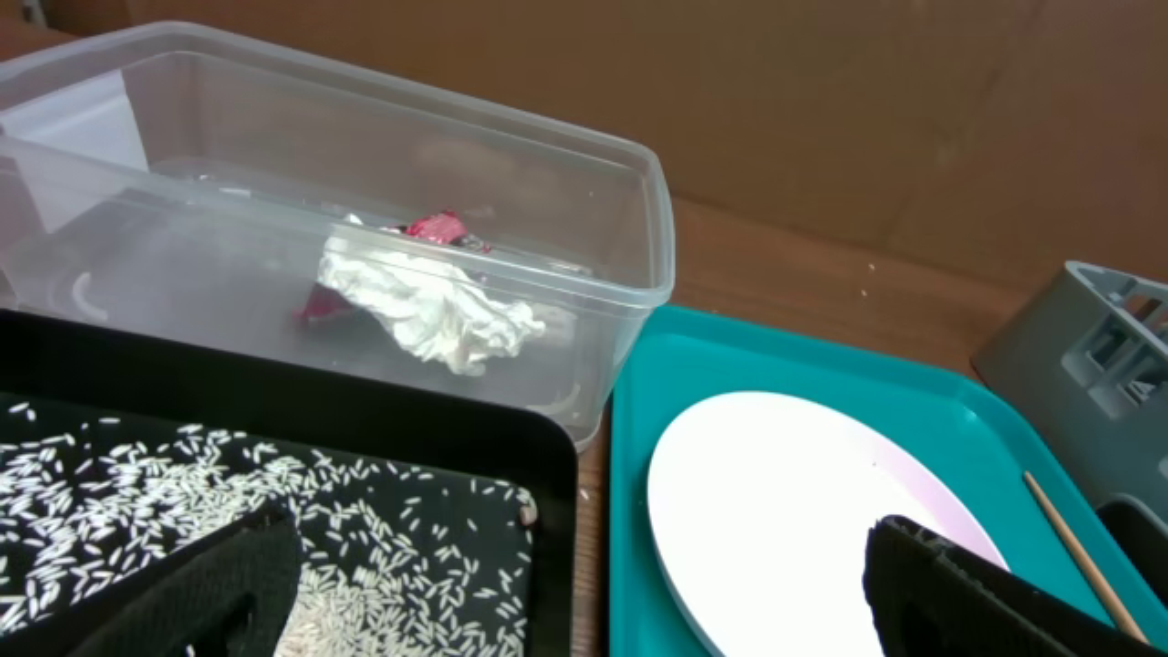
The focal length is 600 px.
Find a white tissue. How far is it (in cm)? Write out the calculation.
Position in the image: (448, 325)
Endpoints: (324, 253), (517, 354)
Span in pixels = sqrt((517 - 324)**2 + (354 - 253)**2) = 218 px
Real span ~ 9.3 cm
Depth = focal length * real span / span in pixels = 600 * 9.3 / 218 = 25.6 cm
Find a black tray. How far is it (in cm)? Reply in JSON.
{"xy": [75, 364], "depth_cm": 24.7}
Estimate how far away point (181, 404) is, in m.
0.260
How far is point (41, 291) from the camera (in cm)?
27.5
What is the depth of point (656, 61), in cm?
53.7
